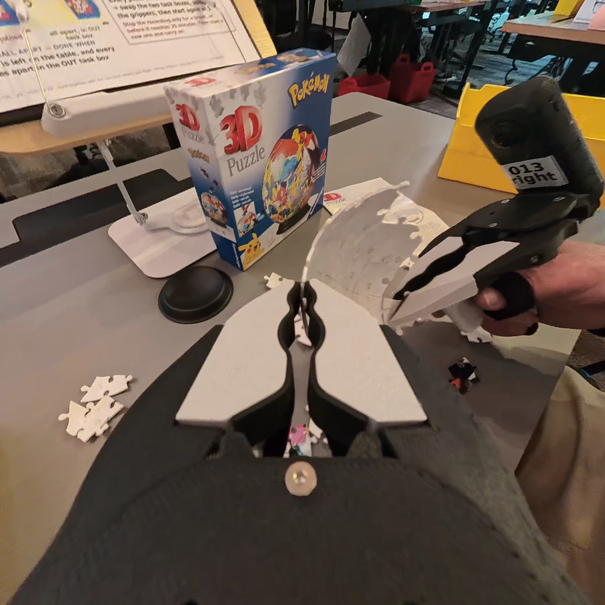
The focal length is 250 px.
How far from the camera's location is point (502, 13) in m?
3.955

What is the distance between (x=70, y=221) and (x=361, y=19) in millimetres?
3712

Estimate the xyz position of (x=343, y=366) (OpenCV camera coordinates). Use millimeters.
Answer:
(12, 19, 77)

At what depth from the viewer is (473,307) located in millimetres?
202

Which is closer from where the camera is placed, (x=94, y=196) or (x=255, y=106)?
(x=255, y=106)

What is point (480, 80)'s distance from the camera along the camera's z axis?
10.983ft

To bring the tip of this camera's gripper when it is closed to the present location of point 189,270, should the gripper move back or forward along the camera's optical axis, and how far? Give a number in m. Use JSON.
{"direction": "forward", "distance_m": 0.187}

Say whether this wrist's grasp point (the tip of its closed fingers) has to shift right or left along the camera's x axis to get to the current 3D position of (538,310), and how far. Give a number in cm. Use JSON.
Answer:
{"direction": "right", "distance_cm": 21.2}

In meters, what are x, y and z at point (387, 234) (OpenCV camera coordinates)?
(0.061, -0.048, 0.181)

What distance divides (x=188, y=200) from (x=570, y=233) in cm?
48.3

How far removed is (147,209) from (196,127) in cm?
26.9

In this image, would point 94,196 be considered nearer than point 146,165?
Yes

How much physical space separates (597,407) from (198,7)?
60.4cm

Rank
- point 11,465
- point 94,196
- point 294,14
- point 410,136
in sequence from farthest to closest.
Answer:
point 294,14 > point 410,136 > point 94,196 > point 11,465

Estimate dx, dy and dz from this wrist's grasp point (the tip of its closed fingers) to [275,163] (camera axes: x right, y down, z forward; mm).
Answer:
(-31, -151, 151)

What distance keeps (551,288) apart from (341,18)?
6.310 m

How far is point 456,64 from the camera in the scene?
3.530 m

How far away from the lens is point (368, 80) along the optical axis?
2568 millimetres

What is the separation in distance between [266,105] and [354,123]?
53.0 centimetres

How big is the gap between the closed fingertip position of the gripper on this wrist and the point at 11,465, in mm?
293

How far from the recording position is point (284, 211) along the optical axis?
13.94 inches

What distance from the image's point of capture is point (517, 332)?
0.762ft

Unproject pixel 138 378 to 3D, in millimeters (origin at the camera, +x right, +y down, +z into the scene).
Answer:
(-167, 77, 258)

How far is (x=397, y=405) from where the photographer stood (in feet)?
0.218

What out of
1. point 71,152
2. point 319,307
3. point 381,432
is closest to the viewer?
point 381,432

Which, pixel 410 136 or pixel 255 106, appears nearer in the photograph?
pixel 255 106

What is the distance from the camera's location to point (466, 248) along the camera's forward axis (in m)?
0.225
